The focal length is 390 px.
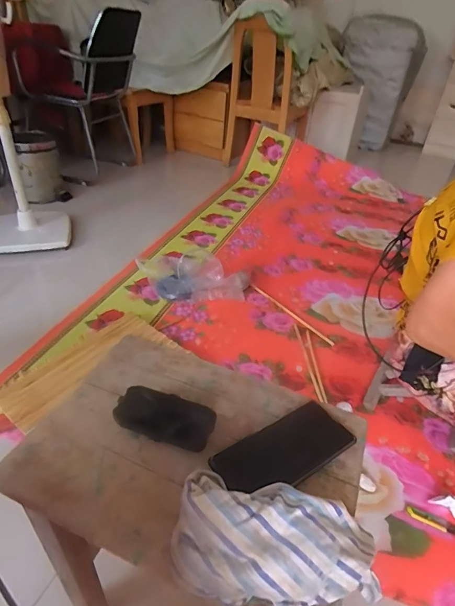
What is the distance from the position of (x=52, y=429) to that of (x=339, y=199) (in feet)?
7.450

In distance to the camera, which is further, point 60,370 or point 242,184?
point 242,184

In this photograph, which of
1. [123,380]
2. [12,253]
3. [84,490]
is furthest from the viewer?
[12,253]

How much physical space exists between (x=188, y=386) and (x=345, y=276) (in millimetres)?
1284

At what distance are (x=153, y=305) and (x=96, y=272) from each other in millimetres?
546

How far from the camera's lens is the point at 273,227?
1887 mm

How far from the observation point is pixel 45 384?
3.357 feet

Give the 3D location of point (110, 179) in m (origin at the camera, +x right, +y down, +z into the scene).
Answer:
(-0.676, -0.712, 2.235)

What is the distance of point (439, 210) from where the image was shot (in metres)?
0.746

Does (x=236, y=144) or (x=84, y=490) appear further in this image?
(x=236, y=144)

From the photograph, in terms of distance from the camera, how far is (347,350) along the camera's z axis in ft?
4.046

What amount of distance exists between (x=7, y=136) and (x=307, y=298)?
1272 mm

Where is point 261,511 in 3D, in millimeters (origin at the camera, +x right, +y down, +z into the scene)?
(28, 172, 320)

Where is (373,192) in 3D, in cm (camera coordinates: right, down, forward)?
(90.0, -68.1, 239.1)

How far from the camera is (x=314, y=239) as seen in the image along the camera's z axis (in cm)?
182.3

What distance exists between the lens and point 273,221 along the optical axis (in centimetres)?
192.9

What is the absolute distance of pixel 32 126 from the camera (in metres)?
2.074

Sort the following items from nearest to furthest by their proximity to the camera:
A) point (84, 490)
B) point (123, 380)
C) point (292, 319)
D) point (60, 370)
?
point (84, 490)
point (123, 380)
point (60, 370)
point (292, 319)

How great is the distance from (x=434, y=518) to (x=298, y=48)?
93.71 inches

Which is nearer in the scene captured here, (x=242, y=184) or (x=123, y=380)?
(x=123, y=380)

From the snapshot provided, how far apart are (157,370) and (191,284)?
90.3 cm

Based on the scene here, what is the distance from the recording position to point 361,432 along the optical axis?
1.504ft

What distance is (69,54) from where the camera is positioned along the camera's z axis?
1.825 m
